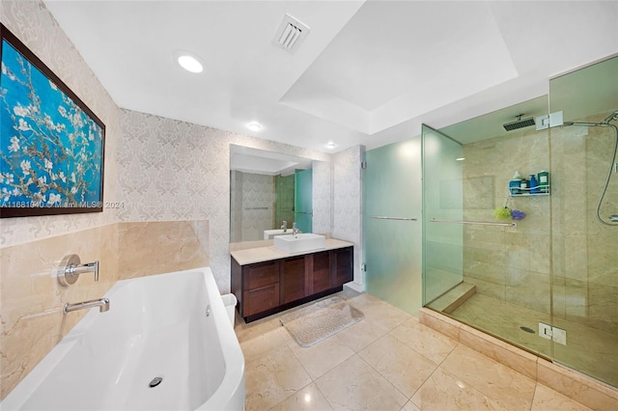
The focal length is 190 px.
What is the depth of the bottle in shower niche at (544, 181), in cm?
189.0
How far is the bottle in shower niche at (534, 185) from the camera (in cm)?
204.1
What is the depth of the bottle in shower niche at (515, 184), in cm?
217.0
